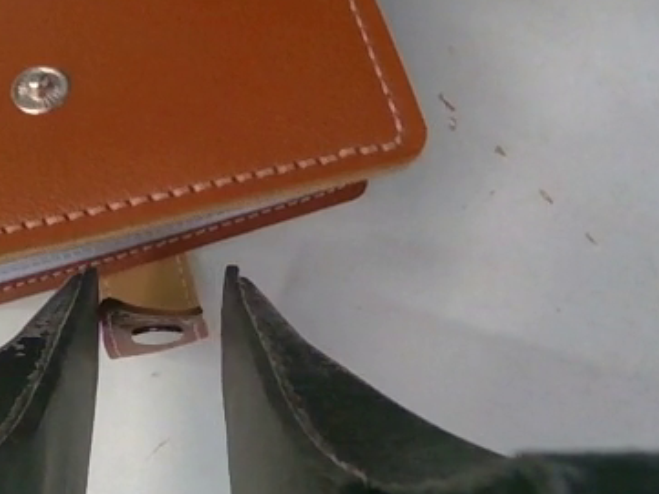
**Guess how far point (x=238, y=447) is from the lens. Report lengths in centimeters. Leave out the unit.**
12.1

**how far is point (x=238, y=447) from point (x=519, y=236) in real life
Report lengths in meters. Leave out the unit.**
0.094

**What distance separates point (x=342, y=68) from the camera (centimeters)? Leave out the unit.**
11.5

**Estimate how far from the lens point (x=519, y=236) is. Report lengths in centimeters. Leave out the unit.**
18.9

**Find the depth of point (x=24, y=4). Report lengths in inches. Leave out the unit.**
4.7

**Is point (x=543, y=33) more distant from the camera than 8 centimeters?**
Yes.

